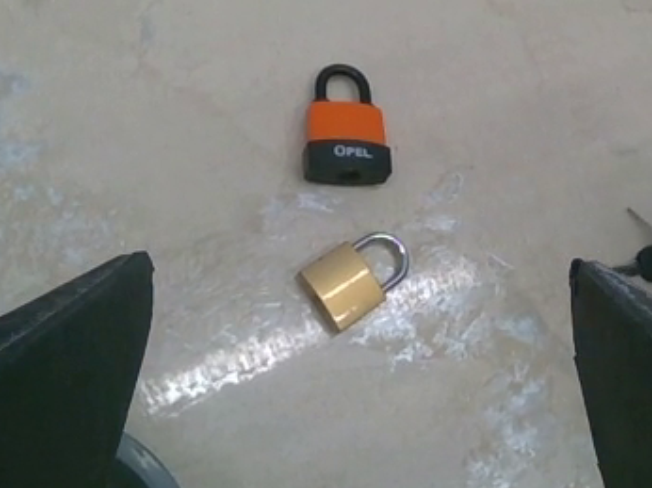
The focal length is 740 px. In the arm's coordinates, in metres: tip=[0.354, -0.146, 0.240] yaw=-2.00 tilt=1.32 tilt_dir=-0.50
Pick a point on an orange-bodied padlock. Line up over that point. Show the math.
Orange-bodied padlock: at (345, 151)
Where the gripper would land: (240, 413)
Gap right in the picture ~ 0.040 m
Gap up in the picture ~ 0.128 m
Picture right, in the arm's axes = (cos(yaw), sin(yaw)) = (cos(-2.00), sin(-2.00)) = (-0.416, -0.909)
Picture up, in the arm's axes = (-sin(yaw), cos(yaw)) = (0.909, -0.416)
Move = gap right * picture right + gap up * picture up = 0.040 * (-0.416, -0.909) + 0.128 * (0.909, -0.416) = (0.100, -0.090) m
Goal = tip + move = (0.354, -0.146) + (0.100, -0.090) = (0.454, -0.236) m
Distance to move = sqrt(0.100**2 + (-0.090)**2) = 0.135 m
Lined up already (within 0.02 m)? 0.135 >= 0.02, so no
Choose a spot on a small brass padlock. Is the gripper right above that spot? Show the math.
Small brass padlock: at (342, 283)
Where the gripper would land: (240, 413)
Gap right in the picture ~ 0.043 m
Gap up in the picture ~ 0.062 m
Picture right, in the arm's axes = (cos(yaw), sin(yaw)) = (cos(-2.00), sin(-2.00)) = (-0.416, -0.909)
Picture up, in the arm's axes = (-sin(yaw), cos(yaw)) = (0.909, -0.416)
Move = gap right * picture right + gap up * picture up = 0.043 * (-0.416, -0.909) + 0.062 * (0.909, -0.416) = (0.038, -0.065) m
Goal = tip + move = (0.354, -0.146) + (0.038, -0.065) = (0.392, -0.211) m
Distance to move = sqrt(0.038**2 + (-0.065)**2) = 0.075 m
Lined up (within 0.02 m)? 0.075 >= 0.02, so no
